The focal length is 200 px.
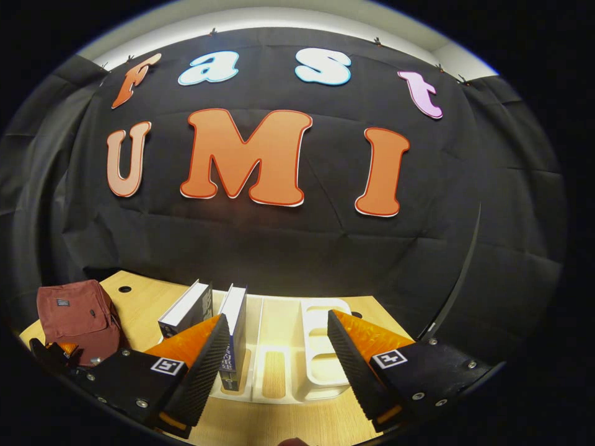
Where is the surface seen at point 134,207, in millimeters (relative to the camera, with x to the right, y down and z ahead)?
(-529, -77, 512)

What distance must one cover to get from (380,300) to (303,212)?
512mm

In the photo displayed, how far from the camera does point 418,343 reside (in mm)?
73

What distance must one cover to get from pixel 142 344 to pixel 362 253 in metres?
0.69

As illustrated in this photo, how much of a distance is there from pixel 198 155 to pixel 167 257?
0.40m

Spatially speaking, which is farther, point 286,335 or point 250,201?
point 250,201

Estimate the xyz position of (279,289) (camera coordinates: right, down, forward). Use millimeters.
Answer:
(-55, 244, 630)

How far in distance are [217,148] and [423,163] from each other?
0.63 metres

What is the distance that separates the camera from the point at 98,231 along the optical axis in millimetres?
450

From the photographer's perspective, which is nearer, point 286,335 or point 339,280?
point 286,335

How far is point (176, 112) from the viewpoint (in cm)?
47.3

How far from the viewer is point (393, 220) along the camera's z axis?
0.60 meters

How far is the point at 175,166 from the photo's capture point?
0.50 meters

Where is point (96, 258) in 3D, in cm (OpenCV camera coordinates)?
(-71.7, 12.5, 45.3)

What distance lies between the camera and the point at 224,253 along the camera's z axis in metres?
0.57

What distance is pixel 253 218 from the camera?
0.55 metres

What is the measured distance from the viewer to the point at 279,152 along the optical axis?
0.51m

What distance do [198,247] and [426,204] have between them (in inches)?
29.97

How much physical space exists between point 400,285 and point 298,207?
0.53 meters

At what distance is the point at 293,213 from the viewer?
55.2 centimetres
